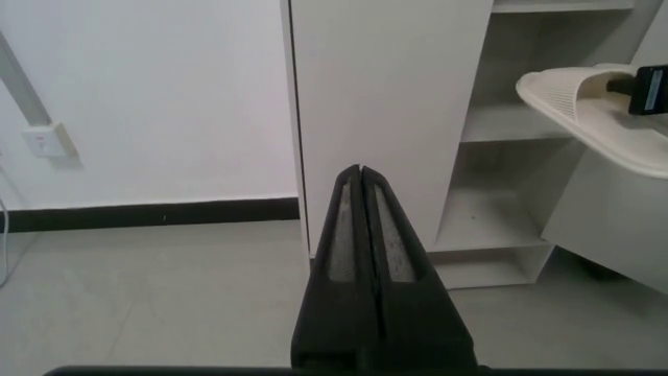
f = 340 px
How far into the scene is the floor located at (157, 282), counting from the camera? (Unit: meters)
approx. 0.697 meters
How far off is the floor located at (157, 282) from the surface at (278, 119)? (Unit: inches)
approx. 16.4 inches
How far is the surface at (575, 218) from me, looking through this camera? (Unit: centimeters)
approx. 54.7 centimeters
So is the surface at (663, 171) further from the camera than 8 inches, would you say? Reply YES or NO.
YES
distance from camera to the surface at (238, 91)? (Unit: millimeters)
approx. 649 millimeters
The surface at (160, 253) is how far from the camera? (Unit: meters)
approx. 0.747 meters
